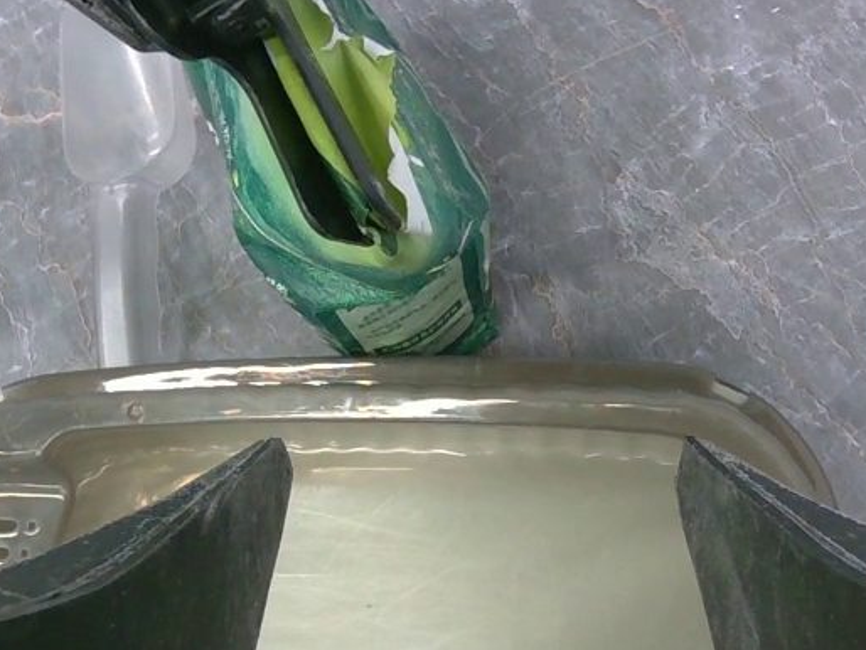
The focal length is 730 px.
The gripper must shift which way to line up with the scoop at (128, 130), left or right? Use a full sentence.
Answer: To reach the scoop at (128, 130), the hand has to go left.
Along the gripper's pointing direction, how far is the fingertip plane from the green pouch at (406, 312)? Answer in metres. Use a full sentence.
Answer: The green pouch at (406, 312) lies ahead of the gripper tips, along the gripper axis, by 0.093 m.
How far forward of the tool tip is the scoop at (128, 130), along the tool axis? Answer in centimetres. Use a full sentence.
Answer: Only counting the approach direction, the scoop at (128, 130) is forward of the fingertip plane by 26.4 cm.
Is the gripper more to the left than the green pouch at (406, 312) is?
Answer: Nope
